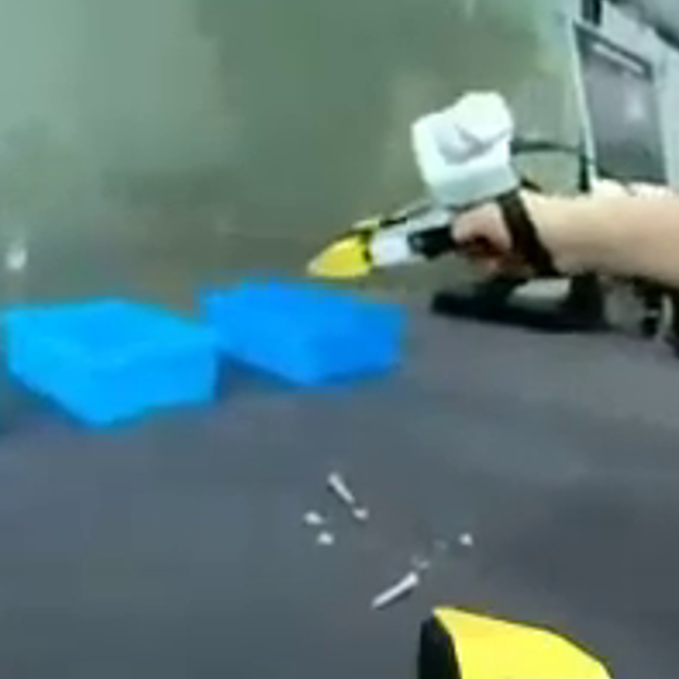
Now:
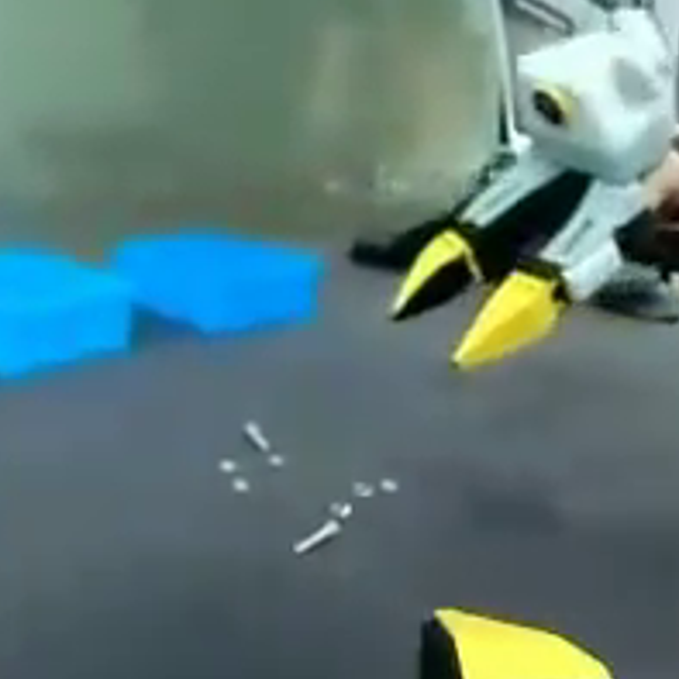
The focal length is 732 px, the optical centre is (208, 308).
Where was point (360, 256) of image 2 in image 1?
[443, 307]
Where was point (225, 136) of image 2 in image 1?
[308, 182]
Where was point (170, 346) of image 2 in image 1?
[257, 397]
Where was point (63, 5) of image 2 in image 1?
[147, 52]
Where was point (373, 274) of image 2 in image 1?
[456, 324]
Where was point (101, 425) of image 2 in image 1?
[188, 474]
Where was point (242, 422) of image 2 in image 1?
[327, 473]
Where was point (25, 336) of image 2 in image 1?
[114, 384]
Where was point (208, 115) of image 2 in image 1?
[291, 161]
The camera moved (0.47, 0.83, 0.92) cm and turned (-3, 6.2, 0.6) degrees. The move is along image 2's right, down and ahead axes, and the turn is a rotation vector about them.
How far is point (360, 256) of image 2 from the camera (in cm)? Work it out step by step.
Same point in image 1: (443, 307)
Lens distortion: too large to triangulate
Estimated depth ≈ 93.7 cm
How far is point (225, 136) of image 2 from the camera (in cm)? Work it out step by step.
Same point in image 1: (308, 182)
Lens distortion: small
With the camera's turn undone = (308, 182) rotated by (3, -6.2, -0.6) degrees = (227, 143)
Parallax in y = 143 - 136 = 7 px, too small to triangulate
Estimated depth ≈ 94.0 cm
